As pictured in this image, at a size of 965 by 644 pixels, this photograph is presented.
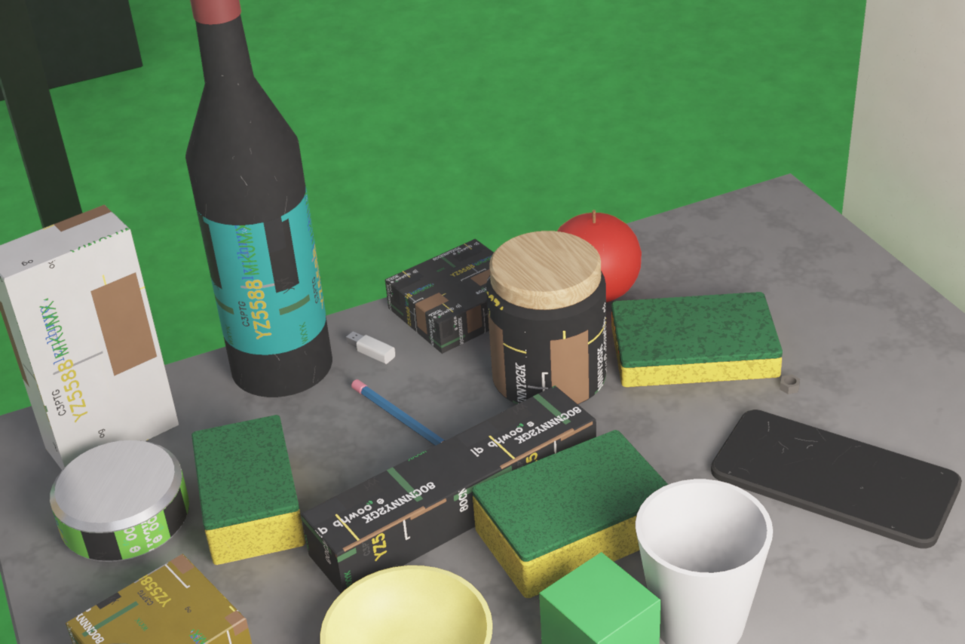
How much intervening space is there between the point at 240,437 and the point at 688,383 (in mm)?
320

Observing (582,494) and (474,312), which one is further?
(474,312)

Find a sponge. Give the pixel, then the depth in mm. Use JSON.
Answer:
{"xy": [246, 489], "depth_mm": 901}

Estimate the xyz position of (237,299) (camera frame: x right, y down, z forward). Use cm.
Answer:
(-16.9, -1.5, 98.1)

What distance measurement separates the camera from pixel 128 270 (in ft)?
3.031

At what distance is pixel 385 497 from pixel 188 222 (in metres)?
1.978

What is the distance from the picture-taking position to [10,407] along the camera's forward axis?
2.349 m

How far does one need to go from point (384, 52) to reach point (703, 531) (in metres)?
2.606

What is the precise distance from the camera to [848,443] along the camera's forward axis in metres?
0.946

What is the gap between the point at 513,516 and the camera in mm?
867

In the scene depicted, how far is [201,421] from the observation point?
3.326 feet

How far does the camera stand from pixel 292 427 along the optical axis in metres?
1.003

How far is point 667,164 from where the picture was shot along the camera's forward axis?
9.321ft

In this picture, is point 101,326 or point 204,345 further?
point 204,345

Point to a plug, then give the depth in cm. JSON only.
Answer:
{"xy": [372, 347], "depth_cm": 105.5}

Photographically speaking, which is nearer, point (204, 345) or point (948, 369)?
point (948, 369)

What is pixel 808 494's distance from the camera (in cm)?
91.0

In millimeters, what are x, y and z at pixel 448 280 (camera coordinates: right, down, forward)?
(-26, -31, 1084)

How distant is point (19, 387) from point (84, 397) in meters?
1.529
